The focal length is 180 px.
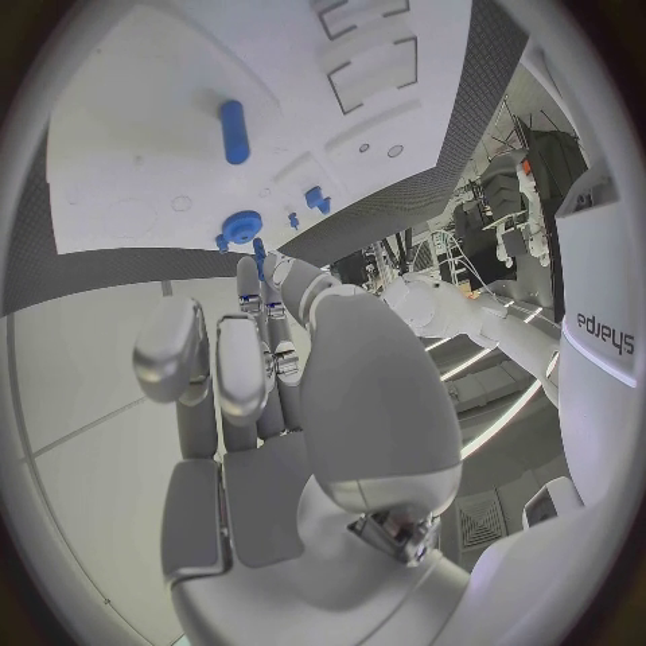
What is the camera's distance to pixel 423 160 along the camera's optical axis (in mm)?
217

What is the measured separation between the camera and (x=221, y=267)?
0.360m

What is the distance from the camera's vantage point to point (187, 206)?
155 millimetres

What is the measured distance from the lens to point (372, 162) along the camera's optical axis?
0.202m

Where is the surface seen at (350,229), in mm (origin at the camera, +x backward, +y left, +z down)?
(-461, -91, -204)

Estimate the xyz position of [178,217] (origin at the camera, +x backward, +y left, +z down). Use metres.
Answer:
(-0.161, 0.164, -0.100)

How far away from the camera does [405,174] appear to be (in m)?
0.247

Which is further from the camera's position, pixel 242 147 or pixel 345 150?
pixel 345 150

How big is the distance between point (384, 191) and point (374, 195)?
0.79 inches

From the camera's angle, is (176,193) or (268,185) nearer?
(176,193)

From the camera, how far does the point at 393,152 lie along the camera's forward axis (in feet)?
0.617

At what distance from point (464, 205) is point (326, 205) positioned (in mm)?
2503

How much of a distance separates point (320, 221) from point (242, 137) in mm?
291

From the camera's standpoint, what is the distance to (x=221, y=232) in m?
0.240

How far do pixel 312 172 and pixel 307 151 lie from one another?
37mm

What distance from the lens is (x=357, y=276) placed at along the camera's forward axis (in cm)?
182.5

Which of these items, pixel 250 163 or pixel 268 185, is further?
pixel 268 185
